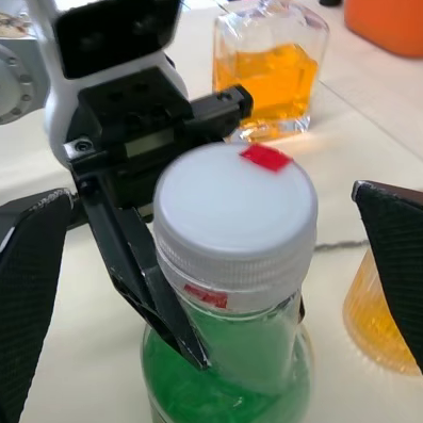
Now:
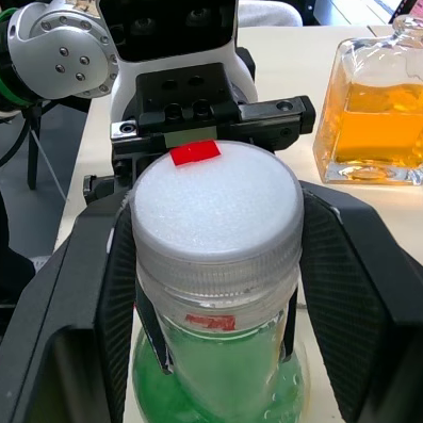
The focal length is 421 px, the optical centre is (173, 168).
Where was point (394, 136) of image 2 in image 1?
[279, 94]
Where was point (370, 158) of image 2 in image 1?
[261, 117]
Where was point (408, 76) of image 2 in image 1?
[279, 38]
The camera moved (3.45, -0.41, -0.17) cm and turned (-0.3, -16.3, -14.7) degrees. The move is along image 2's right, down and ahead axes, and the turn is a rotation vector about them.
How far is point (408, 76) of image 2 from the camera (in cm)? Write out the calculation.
In image 1: (279, 38)
Lens distortion: small
With the camera's turn undone = (279, 38) rotated by (0.3, 16.3, 14.7) degrees = (455, 70)
Parallax in x = 455 − 408 = 47 px
Pixels from centre = 455 − 173 = 282 px
Depth = (focal length × move right − pixels from centre × move ahead) ÷ parallax = (421 × 3.45 − 282 × (-0.17)) ÷ 47 = (1452.45 − (-47.94)) ÷ 47 = 1500.39 ÷ 47 = 31.9 cm
